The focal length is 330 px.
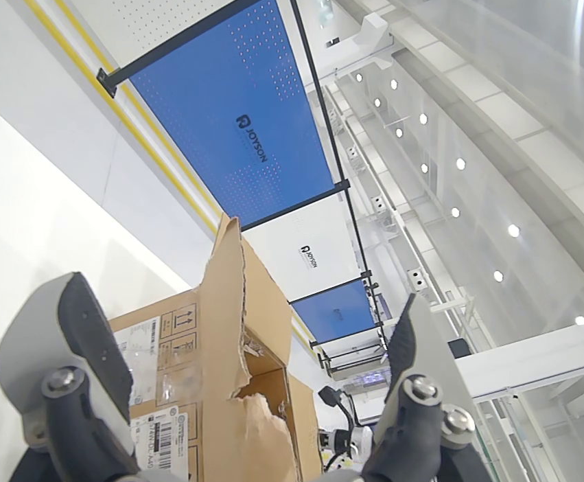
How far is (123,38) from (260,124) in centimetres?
94.0

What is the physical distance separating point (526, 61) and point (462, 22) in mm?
1911

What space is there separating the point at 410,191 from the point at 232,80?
26.981ft

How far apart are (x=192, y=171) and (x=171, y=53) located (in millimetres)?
830

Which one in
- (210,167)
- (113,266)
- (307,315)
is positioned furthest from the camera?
(307,315)

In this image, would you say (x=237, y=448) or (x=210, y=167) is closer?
(x=237, y=448)

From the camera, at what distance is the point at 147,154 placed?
6.958ft

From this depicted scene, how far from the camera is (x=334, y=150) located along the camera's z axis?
8.882 ft

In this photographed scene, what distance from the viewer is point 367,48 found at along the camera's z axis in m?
9.638

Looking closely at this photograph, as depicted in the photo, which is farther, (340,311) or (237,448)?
(340,311)

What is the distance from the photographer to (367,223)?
8.765 m

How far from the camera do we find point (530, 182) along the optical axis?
26.557 ft

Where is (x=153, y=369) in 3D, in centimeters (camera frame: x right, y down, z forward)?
(-14.5, 13.4, 31.7)

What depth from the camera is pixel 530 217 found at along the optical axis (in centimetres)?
818.9

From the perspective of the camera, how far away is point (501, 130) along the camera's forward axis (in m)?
8.326

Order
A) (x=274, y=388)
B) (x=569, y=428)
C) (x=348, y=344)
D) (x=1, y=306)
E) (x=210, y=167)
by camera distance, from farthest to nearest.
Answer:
1. (x=569, y=428)
2. (x=348, y=344)
3. (x=210, y=167)
4. (x=274, y=388)
5. (x=1, y=306)

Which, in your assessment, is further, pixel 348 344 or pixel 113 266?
pixel 348 344

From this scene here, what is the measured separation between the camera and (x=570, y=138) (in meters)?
7.604

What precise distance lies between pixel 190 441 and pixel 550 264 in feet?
30.699

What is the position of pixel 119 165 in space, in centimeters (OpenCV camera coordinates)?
(-93.9, -41.7, 173.5)

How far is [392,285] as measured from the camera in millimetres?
8206

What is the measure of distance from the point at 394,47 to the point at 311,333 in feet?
29.307

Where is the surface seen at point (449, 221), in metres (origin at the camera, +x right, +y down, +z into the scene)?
(4.073, -0.479, 9.183)
